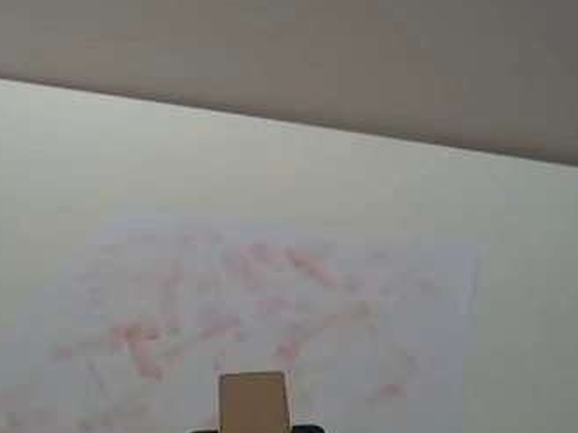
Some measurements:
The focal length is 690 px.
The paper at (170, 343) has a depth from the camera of 306 millimetres.
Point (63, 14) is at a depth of 593 millimetres.
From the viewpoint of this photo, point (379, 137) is 500 millimetres away.
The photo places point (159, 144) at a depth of 481 millimetres.
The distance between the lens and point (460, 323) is 320 millimetres.
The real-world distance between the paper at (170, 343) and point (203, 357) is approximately 18 millimetres.
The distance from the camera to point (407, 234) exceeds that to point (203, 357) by 83 millimetres.
